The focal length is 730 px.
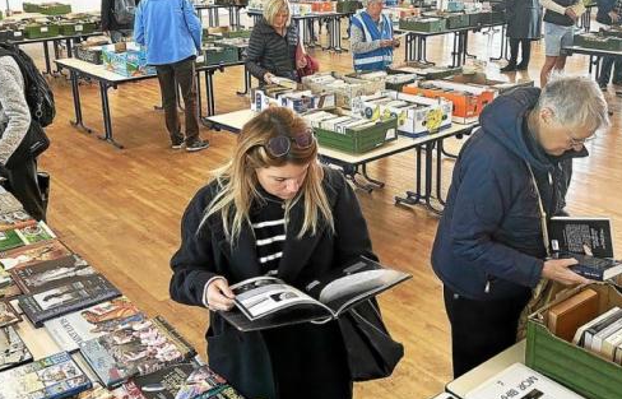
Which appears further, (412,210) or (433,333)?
(412,210)

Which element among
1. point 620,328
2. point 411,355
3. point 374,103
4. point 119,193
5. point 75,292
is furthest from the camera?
point 119,193

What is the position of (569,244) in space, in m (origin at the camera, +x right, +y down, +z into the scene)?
(0.79, 0.14, 2.21)

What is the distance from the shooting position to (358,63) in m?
5.88

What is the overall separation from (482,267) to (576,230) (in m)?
0.36

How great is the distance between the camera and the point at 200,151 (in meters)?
6.70

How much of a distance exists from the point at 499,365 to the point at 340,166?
2529 mm

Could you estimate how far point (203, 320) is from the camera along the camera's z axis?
3.77 metres

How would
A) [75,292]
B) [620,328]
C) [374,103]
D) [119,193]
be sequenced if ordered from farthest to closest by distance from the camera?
[119,193], [374,103], [75,292], [620,328]

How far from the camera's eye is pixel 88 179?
599 cm

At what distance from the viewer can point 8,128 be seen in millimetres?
3401

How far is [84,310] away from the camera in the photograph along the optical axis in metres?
2.30

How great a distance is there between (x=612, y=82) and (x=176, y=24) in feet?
18.5

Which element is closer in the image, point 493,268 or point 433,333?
point 493,268

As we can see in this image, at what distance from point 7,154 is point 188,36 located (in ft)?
10.3

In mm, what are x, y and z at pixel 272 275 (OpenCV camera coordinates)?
(-105, 208, 1984)

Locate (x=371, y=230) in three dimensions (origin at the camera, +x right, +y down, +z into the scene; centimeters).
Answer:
(41, 21, 487)

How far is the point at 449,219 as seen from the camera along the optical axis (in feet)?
7.29

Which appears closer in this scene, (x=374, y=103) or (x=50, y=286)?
(x=50, y=286)

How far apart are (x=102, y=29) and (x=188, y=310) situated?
6279 mm

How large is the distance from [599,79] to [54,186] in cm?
650

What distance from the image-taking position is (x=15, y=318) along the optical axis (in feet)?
7.40

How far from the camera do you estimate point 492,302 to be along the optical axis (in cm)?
230
